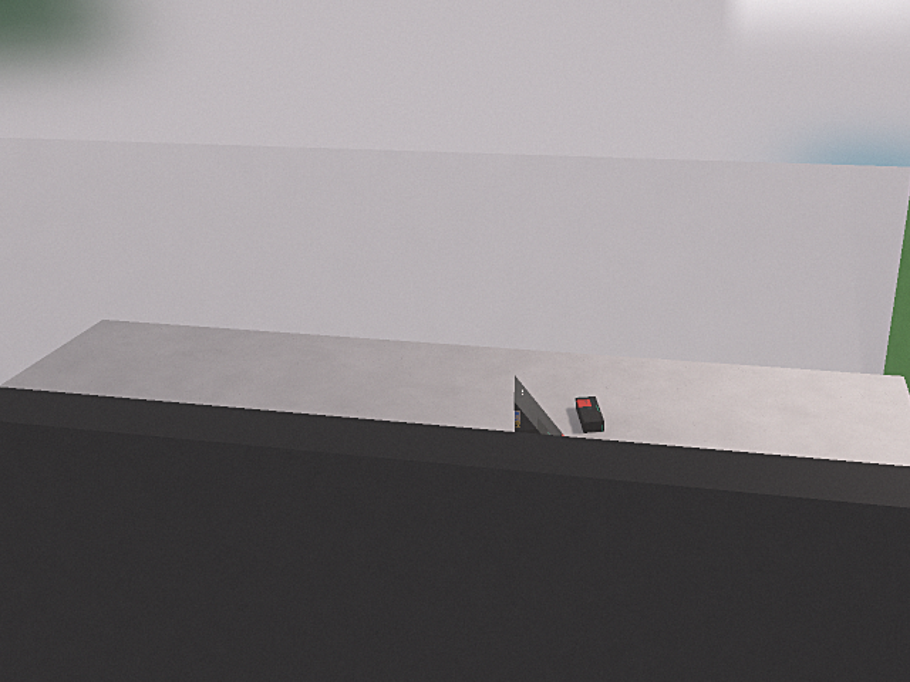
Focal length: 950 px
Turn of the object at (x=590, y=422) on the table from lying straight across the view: 88 degrees
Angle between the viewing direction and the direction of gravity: 66 degrees
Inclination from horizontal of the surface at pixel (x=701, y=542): 90 degrees
